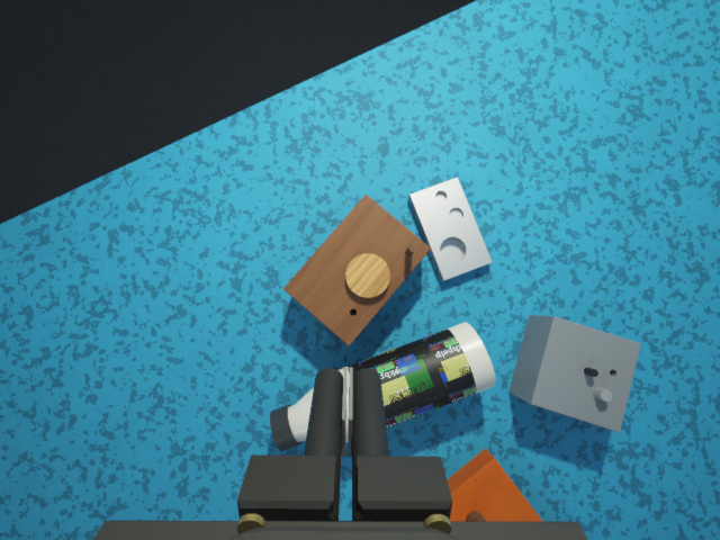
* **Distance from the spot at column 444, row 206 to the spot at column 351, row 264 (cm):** 10.1
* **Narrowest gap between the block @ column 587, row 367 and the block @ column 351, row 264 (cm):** 10.2
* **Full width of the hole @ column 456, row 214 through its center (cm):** 1.2
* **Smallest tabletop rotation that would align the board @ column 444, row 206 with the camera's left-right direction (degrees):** 69
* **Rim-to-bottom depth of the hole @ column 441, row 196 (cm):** 0.4
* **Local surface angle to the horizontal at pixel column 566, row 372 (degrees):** 0
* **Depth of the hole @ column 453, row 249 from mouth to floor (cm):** 0.8
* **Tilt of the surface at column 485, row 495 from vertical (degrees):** 90
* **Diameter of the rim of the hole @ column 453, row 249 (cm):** 2.2
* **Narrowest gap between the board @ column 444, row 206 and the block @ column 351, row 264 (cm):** 0.7
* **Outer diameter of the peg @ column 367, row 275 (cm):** 3.2
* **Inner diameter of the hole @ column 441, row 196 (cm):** 1.0
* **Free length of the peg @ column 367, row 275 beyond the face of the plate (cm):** 0.6
